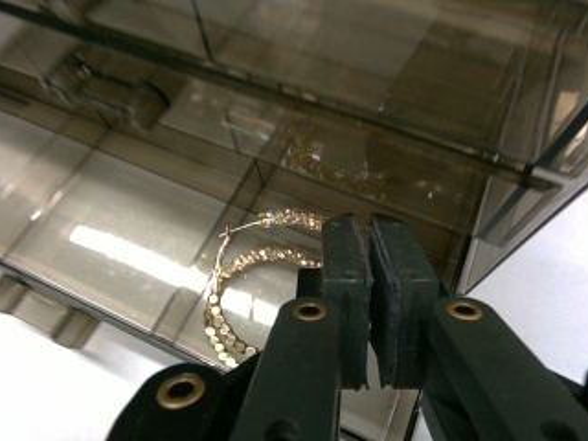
point (114, 368) depth (from camera): 134 millimetres.
distance from camera to point (113, 368): 134 millimetres.
earring in frame: Yes.
